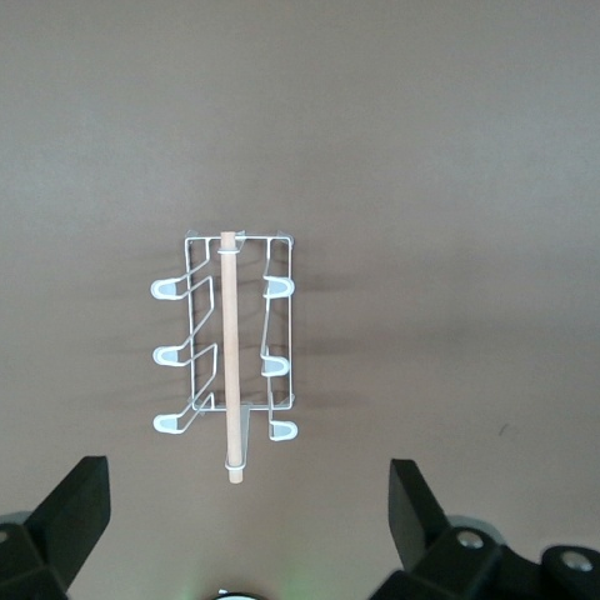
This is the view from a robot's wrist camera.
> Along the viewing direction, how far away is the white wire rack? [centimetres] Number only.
52.1
